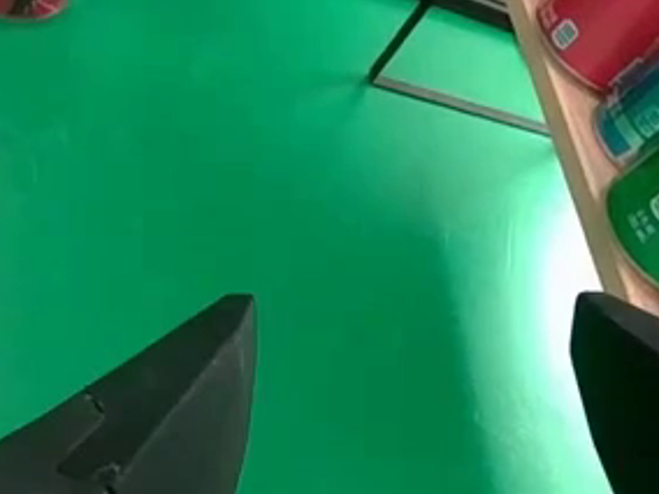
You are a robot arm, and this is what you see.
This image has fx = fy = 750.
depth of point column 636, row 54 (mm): 344
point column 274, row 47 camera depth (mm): 501
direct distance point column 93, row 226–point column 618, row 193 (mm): 244
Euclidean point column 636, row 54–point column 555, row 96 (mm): 42
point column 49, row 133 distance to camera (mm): 386
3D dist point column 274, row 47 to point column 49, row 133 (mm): 174
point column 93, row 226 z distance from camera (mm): 372
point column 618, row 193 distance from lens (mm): 306
